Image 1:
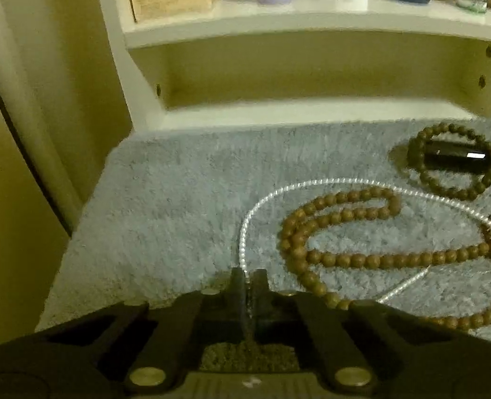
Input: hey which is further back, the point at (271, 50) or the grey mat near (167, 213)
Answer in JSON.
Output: {"result": "point at (271, 50)"}
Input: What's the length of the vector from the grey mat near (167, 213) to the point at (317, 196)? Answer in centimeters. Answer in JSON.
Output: {"result_cm": 9.5}
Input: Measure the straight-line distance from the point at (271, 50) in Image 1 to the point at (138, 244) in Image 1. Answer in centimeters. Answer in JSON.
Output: {"result_cm": 22.9}
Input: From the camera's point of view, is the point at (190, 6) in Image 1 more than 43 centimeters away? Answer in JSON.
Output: {"result": false}
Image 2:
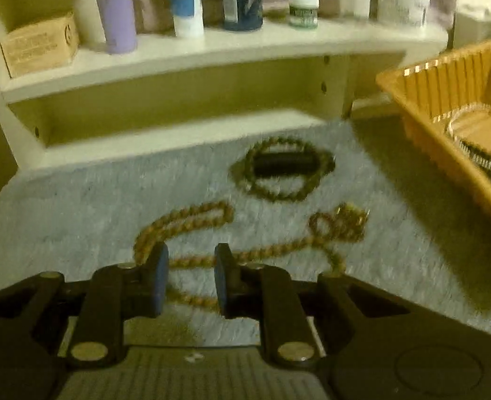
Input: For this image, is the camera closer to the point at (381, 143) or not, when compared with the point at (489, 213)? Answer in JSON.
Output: {"result": false}
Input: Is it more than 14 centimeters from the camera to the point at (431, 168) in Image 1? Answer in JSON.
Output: {"result": true}
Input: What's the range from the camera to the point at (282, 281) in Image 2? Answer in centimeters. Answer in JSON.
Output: {"result_cm": 9.5}
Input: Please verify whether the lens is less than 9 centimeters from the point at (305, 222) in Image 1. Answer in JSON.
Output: {"result": false}
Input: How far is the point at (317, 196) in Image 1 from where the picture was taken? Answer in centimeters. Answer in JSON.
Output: {"result_cm": 21.6}
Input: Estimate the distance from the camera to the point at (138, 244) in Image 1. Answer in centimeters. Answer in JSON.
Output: {"result_cm": 20.2}
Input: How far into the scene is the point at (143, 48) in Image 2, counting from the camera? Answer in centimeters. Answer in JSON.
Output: {"result_cm": 28.2}
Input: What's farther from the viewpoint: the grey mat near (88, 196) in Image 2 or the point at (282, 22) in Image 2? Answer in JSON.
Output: {"result": "point at (282, 22) in Image 2"}
